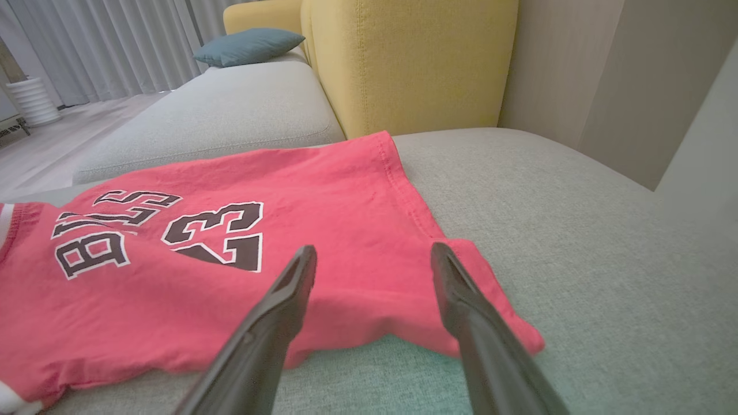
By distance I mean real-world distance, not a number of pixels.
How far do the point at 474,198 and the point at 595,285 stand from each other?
0.375 ft

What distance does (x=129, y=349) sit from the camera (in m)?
0.149

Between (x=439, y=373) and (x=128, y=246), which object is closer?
(x=439, y=373)

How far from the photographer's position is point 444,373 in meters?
0.146

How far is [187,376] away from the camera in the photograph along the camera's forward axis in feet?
0.484

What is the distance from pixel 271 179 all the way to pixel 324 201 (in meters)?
0.079

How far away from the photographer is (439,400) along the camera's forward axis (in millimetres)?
137

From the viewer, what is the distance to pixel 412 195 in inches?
9.86

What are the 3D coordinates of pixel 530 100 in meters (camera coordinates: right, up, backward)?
(0.294, 0.238, -0.512)

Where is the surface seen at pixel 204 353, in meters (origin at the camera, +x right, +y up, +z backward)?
(-0.085, -0.064, -0.145)

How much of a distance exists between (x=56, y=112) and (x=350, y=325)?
12.556 ft

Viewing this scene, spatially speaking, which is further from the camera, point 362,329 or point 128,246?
point 128,246

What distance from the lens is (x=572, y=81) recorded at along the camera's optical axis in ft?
1.399

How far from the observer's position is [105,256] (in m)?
0.169

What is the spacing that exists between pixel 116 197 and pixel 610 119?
0.644 m

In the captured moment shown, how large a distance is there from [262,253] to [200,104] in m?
0.661

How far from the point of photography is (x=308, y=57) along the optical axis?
1.636 meters

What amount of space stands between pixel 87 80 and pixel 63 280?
165.82 inches

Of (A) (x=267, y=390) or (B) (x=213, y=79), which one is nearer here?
(A) (x=267, y=390)

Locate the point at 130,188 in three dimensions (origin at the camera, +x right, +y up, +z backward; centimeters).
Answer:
(-22.7, 4.0, -26.3)

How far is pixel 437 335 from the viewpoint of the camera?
0.146 metres

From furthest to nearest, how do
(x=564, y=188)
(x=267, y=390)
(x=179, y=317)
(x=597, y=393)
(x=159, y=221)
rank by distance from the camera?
(x=564, y=188), (x=159, y=221), (x=179, y=317), (x=597, y=393), (x=267, y=390)

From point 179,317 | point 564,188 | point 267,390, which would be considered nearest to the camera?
point 267,390
